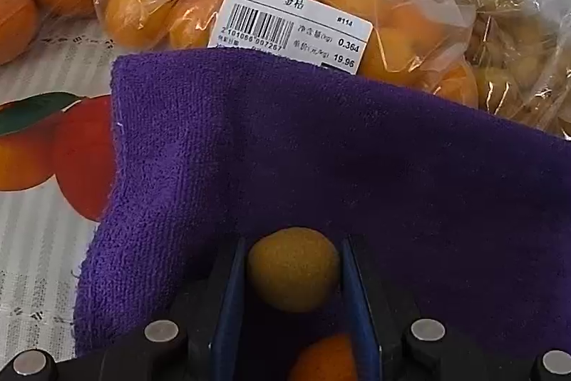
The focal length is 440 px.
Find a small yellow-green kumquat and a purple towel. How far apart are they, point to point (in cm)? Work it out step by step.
Small yellow-green kumquat: at (294, 276), depth ≈ 10.9 cm
Purple towel: at (443, 183), depth ≈ 15.1 cm
Difference across the image ≈ 5.7 cm
Depth difference = 15.1 − 10.9 = 4.2 cm
Total distance = √(difference across the image² + depth difference²) = √(5.7² + 4.2²) = 7.1 cm
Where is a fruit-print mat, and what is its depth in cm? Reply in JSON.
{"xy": [15, 155], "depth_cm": 14.1}
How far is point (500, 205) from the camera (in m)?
0.157
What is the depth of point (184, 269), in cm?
10.4
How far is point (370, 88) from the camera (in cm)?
14.2
